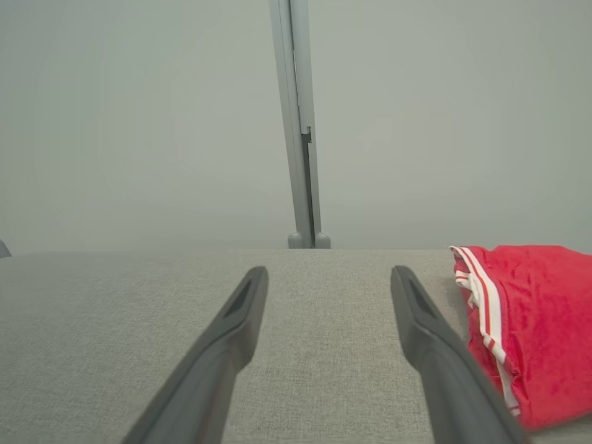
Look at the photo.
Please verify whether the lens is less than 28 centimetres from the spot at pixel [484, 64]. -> No
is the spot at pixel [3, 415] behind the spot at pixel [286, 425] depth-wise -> Yes
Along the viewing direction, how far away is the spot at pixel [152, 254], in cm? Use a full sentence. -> Measured from the camera, the spot at pixel [152, 254] is 51 centimetres away.
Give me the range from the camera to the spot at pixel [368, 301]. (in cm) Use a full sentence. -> Relative to the camera, the spot at pixel [368, 301] sits at a depth of 33 centimetres.
